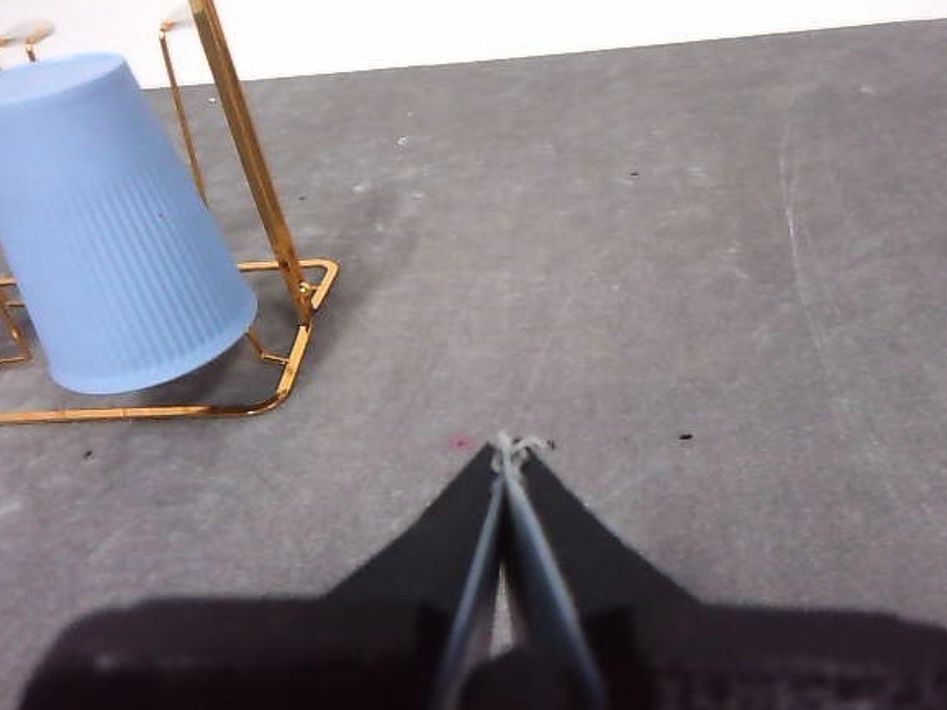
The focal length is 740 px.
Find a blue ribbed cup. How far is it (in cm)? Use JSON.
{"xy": [133, 287], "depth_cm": 26.3}
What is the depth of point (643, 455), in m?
0.281
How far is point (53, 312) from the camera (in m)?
0.265
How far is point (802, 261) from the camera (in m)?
0.379
